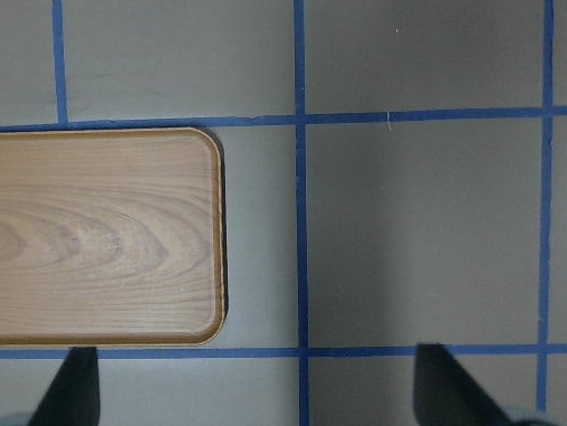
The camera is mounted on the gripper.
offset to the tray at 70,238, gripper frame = Left 16.1 cm; down 5.2 cm; forward 37.4 cm.
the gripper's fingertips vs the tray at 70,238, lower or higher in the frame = Lower.
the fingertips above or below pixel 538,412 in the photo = Above.
